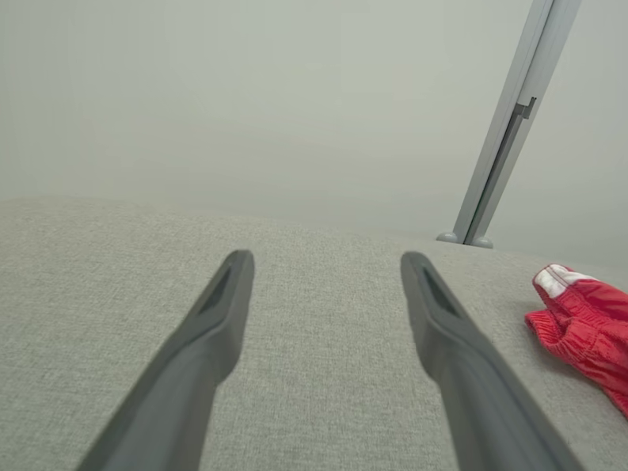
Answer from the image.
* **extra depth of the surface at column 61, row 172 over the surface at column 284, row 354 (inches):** 19.9
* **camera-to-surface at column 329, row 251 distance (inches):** 14.5
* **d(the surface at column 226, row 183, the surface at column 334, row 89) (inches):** 10.2
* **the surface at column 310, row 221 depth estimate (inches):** 29.1
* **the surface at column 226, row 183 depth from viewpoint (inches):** 28.5
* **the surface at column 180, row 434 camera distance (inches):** 2.5
